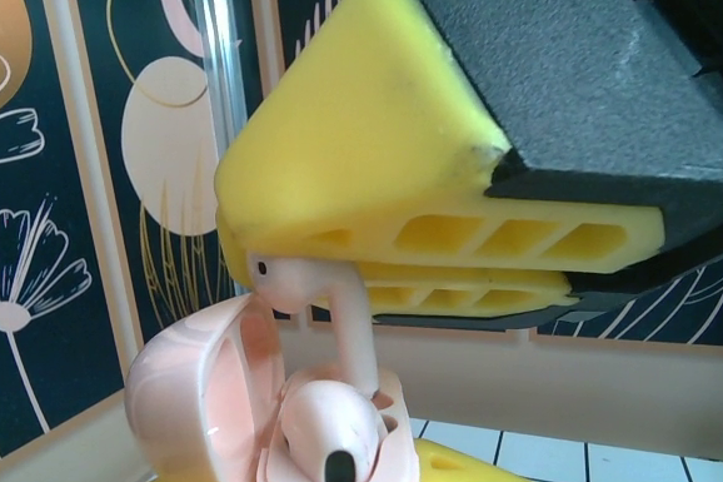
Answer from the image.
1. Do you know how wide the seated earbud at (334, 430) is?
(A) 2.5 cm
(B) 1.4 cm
(B) 1.4 cm
